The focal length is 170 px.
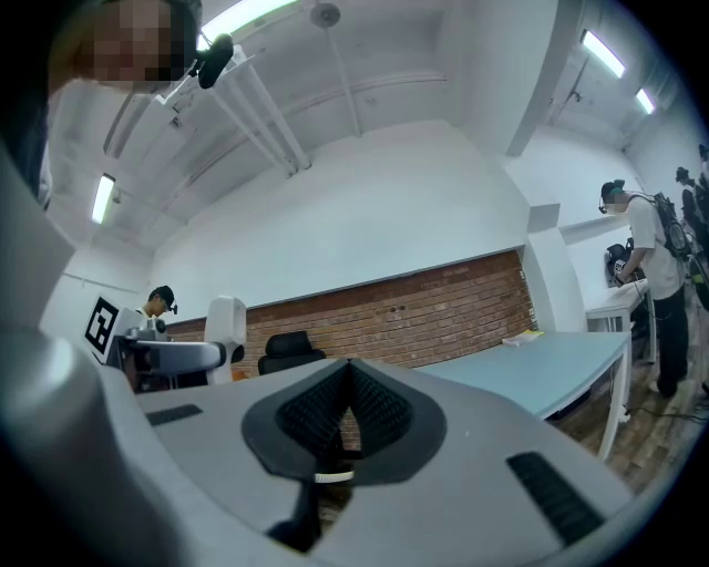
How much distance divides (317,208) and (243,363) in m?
1.648

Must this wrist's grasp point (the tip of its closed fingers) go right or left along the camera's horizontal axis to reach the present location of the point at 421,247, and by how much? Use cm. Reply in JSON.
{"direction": "right", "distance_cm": 48.9}

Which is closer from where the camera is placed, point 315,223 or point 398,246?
point 398,246

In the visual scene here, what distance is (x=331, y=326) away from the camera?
127.2 cm

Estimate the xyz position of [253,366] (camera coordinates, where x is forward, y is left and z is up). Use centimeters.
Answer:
(134.5, 94.6, -82.0)

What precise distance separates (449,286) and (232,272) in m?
1.961

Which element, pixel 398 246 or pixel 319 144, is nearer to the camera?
pixel 398 246

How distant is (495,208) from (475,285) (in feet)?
2.107

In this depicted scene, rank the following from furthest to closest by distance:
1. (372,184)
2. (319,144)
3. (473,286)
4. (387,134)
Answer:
1. (319,144)
2. (387,134)
3. (372,184)
4. (473,286)

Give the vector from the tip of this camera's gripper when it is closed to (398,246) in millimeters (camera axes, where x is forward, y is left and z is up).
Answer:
(1050, -330, 291)

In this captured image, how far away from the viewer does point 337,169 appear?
1457mm

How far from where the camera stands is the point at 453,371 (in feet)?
2.670

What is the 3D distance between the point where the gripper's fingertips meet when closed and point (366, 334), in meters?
1.153

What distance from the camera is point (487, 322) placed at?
1009mm

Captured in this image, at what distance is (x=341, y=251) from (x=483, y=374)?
1.173 meters

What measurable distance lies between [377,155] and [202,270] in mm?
2350

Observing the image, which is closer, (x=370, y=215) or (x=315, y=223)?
(x=370, y=215)

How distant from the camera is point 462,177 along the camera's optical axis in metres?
1.146

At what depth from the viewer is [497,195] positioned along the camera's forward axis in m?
1.038

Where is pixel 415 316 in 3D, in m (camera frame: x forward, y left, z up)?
(1.150, -0.455, -0.264)

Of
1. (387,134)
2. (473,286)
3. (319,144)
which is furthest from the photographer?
(319,144)

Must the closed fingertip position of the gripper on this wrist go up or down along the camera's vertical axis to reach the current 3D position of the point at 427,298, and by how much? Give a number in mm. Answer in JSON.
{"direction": "down", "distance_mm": 85}

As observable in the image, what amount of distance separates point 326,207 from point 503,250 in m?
1.467

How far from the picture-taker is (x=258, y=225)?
152.5cm

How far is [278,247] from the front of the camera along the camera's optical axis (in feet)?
4.571

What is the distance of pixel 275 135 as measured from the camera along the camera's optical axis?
126.5 cm

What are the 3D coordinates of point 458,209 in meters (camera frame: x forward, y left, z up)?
(1.105, -0.807, 0.537)
